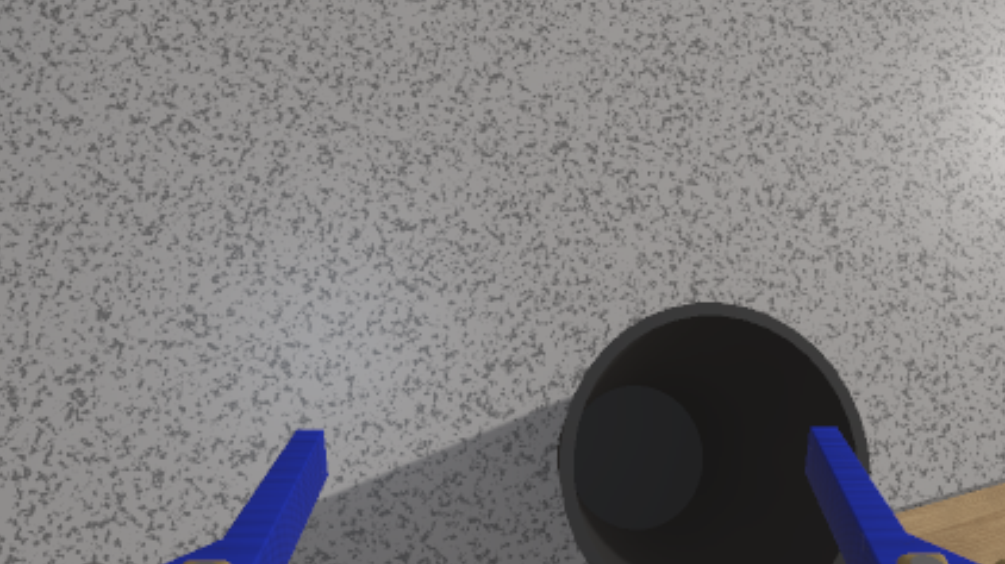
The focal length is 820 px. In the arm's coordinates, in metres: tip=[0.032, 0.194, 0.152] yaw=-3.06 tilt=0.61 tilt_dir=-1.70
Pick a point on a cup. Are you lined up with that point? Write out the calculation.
Cup: pixel (706, 470)
Spot straight below the gripper: (519, 447)
Gap right in the picture ≈ 0.058 m
Gap up in the picture ≈ -0.007 m
Picture right, in the arm's axes = (cos(yaw), sin(yaw)) = (cos(-3.06), sin(-3.06)) = (-0.997, -0.082)
Picture up, in the arm's axes = (-sin(yaw), cos(yaw)) = (0.082, -0.997)
Move = gap right * picture right + gap up * picture up = 0.058 * (-0.997, -0.082) + (-0.007) * (0.082, -0.997) = (-0.058, 0.002) m
Goal = tip + move = (0.032, 0.194) + (-0.058, 0.002) = (-0.026, 0.196) m
Length of the move = sqrt((-0.058)^2 + 0.002^2) = 0.058 m
Lined up (within 0.02 m)? 0.058 >= 0.02, so no
